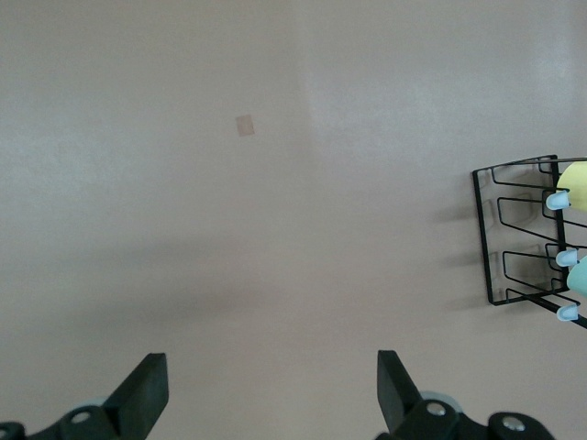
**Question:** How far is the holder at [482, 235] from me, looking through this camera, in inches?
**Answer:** 22.4 inches.

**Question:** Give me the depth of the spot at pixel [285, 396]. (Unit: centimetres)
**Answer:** 59.7 centimetres.

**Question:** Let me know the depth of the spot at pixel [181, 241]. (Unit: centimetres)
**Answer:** 55.7 centimetres.

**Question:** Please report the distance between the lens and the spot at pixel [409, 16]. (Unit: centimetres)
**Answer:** 52.3 centimetres.

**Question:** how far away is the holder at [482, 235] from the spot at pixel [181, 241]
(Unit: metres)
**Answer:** 0.481 metres.

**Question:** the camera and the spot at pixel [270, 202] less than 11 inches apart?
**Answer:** No.

